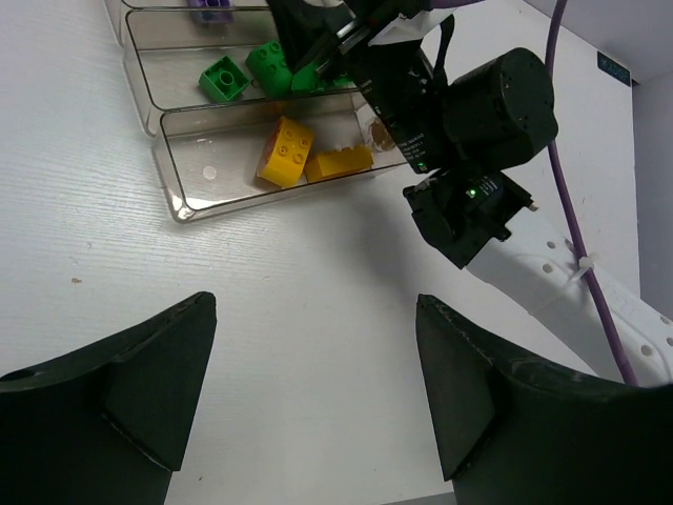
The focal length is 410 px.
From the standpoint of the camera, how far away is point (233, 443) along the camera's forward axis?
36.9 centimetres

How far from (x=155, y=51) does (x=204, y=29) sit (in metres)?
0.048

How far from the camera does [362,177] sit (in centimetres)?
42.7

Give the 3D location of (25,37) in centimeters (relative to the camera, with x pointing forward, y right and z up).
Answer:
(32.1, -23.8, 17.2)

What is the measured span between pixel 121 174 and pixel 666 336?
1.444 ft

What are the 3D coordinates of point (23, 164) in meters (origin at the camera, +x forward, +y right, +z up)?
(0.313, -0.234, 0.070)

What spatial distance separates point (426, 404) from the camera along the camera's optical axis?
18.67 inches

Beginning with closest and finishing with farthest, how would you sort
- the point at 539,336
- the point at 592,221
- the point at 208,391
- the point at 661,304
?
1. the point at 208,391
2. the point at 539,336
3. the point at 592,221
4. the point at 661,304

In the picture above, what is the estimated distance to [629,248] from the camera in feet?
2.348

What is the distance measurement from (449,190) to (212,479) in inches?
12.49

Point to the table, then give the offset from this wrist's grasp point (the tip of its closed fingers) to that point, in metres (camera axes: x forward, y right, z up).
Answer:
(95, 242), offset (0.182, -0.184, 0.028)

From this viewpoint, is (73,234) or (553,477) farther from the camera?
(73,234)

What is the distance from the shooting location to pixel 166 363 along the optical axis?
106 millimetres

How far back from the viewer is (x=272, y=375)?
0.392m

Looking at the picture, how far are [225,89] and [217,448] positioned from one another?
1.056 ft

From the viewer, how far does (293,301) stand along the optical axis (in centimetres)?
40.9

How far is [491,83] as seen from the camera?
0.263m

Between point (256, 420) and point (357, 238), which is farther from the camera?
point (357, 238)
